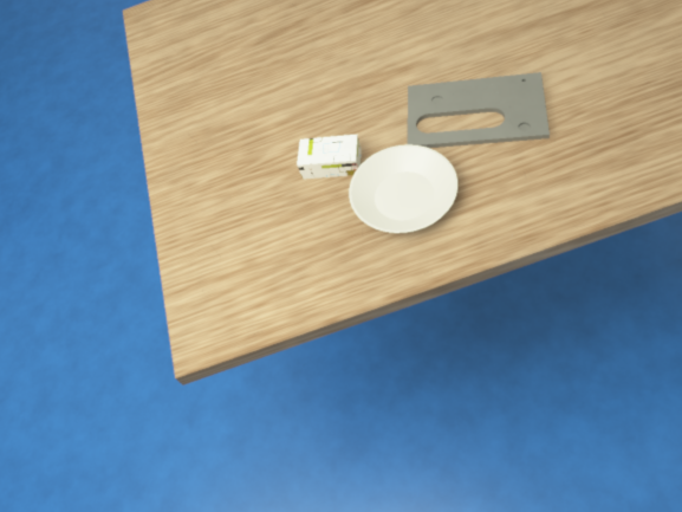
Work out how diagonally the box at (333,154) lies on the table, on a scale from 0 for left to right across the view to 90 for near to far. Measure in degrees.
About 4 degrees.
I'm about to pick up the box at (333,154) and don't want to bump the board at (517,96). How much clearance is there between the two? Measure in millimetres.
About 71 millimetres.
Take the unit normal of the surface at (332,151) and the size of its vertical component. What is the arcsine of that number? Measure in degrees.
About 90 degrees.
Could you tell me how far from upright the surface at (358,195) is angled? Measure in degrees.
About 53 degrees.
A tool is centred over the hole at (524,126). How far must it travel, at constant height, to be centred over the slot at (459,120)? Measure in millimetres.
About 94 millimetres.
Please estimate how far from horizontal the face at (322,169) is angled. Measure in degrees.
About 90 degrees.
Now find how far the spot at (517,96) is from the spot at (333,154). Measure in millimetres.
About 289 millimetres.
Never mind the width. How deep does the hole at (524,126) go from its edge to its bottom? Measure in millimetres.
About 4 millimetres.
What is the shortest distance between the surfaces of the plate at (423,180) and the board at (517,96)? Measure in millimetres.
About 19 millimetres.
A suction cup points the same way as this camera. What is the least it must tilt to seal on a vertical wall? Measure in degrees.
About 57 degrees.
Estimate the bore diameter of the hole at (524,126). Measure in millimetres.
About 17 millimetres.
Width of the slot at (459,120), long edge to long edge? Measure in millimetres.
About 38 millimetres.
